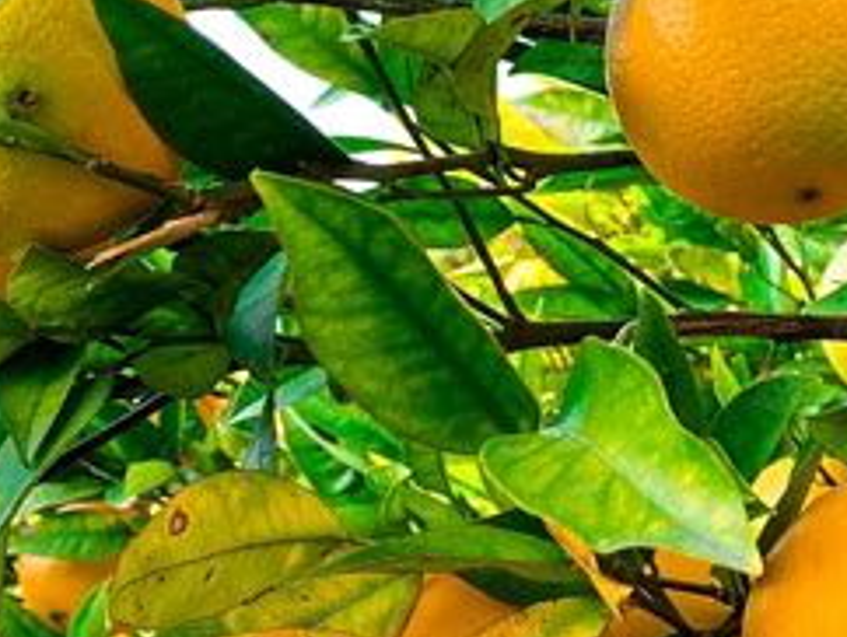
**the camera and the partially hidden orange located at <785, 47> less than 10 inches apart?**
No.

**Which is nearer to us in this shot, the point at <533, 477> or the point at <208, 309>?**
The point at <533, 477>.

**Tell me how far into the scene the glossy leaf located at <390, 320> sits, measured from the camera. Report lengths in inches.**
23.2 inches.

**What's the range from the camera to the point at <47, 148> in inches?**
24.4 inches.

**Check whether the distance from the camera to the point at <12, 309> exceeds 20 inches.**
Yes.

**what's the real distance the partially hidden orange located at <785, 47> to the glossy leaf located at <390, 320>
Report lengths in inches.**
3.9 inches.

